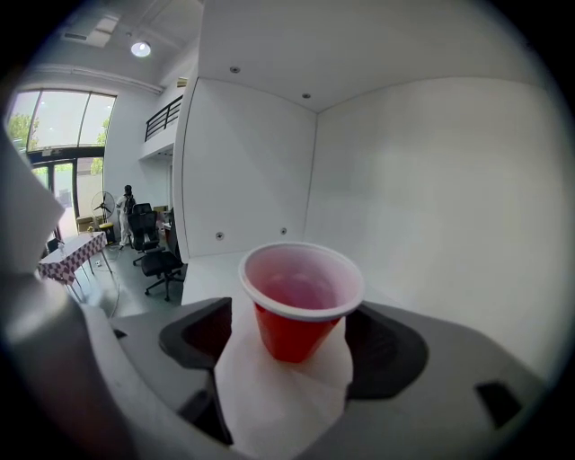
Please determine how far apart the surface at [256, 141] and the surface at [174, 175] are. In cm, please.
About 14.3cm
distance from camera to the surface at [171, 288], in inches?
About 60.9in
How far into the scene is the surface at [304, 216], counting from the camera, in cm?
About 30.7cm
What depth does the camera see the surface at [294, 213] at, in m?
About 0.290m
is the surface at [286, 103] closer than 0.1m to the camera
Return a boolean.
False
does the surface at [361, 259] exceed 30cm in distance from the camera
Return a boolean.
False
